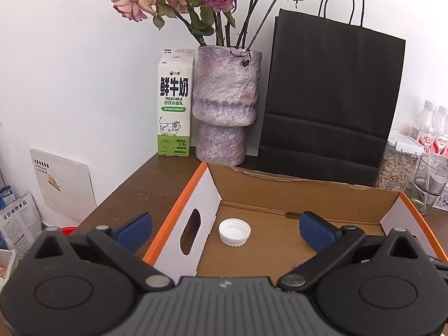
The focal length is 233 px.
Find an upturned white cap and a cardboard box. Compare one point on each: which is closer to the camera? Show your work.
Upturned white cap: pixel (234, 231), depth ≈ 28.1 cm
Cardboard box: pixel (277, 193), depth ≈ 32.9 cm
Compare the depths: 28.1 < 32.9
Answer: upturned white cap
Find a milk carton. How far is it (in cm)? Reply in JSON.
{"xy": [174, 103], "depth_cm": 45.1}
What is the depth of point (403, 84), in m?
0.408
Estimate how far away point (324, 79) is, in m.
0.366
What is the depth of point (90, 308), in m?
0.042
